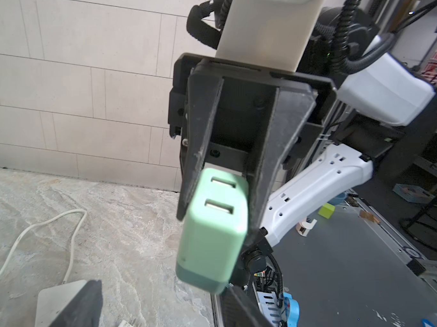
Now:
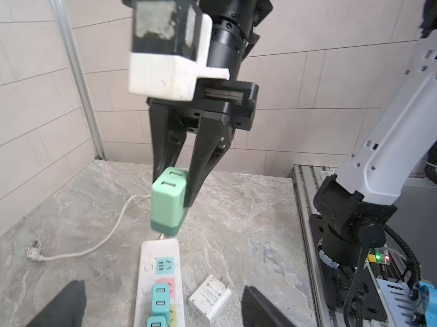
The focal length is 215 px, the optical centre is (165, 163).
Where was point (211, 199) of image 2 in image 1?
[124, 221]
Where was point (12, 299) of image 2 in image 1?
out of view
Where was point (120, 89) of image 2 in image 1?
[15, 79]
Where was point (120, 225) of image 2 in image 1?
[9, 265]
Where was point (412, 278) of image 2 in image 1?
[278, 289]
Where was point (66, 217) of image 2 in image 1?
out of view
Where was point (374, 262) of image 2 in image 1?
[256, 276]
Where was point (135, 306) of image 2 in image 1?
out of view
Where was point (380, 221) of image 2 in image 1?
[264, 251]
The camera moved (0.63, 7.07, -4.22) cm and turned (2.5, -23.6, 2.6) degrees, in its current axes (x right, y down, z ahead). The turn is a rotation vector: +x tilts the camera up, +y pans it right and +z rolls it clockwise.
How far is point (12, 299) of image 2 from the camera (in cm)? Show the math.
In image 1: out of view, so can't triangulate
Depth ≈ 41.2 cm
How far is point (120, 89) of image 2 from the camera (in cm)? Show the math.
In image 1: (15, 79)
Lens distortion: small
With the camera's turn undone = (15, 79) rotated by (-2.5, 23.6, -2.6) degrees = (120, 106)
Disparity in y = 106 - 89 = 17 px
Pixels from centre = 106 - 163 = -57 px
Depth = (focal length · move down - pixels from centre · move ahead) / disparity = (215 · 7.07 - (-57) · (-4.22)) / 17 = (1520.05 - 240.54) / 17 = 1279.51 / 17 = 75.3 cm
